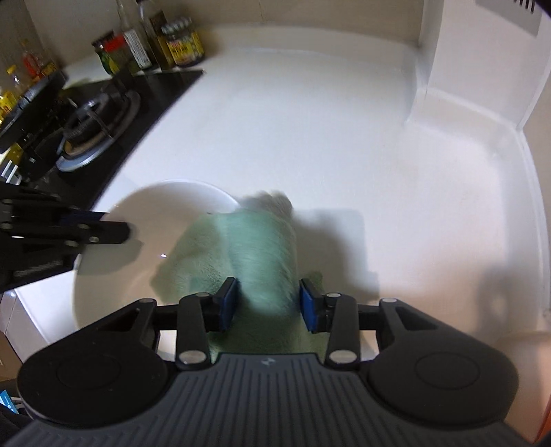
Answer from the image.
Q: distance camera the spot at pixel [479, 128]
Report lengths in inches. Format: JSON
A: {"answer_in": 9.0}
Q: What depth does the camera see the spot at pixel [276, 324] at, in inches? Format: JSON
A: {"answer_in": 4.4}
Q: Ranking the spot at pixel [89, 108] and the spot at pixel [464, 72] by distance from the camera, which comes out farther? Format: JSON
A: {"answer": "spot at pixel [89, 108]"}
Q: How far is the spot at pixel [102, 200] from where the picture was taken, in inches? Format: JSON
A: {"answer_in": 12.2}
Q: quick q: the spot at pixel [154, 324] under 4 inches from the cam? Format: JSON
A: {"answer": true}
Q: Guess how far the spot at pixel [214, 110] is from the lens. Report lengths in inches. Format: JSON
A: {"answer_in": 13.8}
